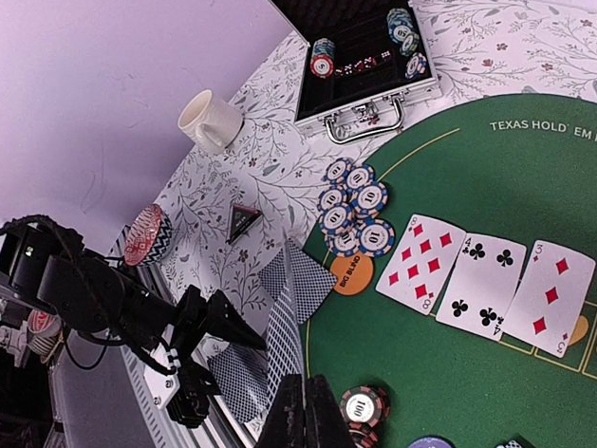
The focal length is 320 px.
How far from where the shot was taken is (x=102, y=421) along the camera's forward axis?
1.514 ft

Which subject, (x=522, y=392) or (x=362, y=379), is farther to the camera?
(x=362, y=379)

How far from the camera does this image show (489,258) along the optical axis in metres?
0.25

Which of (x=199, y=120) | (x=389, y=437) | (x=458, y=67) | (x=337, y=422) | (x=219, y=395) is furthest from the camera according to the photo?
(x=199, y=120)

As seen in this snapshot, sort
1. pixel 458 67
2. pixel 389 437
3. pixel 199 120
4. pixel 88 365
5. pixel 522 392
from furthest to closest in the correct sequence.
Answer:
1. pixel 88 365
2. pixel 199 120
3. pixel 458 67
4. pixel 389 437
5. pixel 522 392

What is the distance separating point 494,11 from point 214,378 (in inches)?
25.12

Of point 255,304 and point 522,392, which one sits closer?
point 522,392

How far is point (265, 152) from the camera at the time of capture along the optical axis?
50.3cm

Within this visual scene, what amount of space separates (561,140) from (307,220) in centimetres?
30.4

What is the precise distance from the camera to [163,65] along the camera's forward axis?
0.61 metres

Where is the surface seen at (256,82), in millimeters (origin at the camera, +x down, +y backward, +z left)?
(-302, -642, 89)

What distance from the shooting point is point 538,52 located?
11.38 inches

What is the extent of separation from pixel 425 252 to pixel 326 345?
0.429 ft

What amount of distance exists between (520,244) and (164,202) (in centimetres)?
62.2

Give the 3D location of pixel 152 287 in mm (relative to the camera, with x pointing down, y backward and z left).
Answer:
(113, -530, 260)

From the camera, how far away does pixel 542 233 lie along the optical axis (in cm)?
22.6

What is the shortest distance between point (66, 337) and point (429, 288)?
0.90 m

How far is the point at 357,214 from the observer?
0.34 metres

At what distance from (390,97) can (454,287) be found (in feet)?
0.77

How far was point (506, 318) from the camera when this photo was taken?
218mm

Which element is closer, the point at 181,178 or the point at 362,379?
the point at 362,379

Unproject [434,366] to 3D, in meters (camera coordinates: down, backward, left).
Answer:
(0.120, -0.237, -0.113)

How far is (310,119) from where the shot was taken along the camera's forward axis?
1.389ft
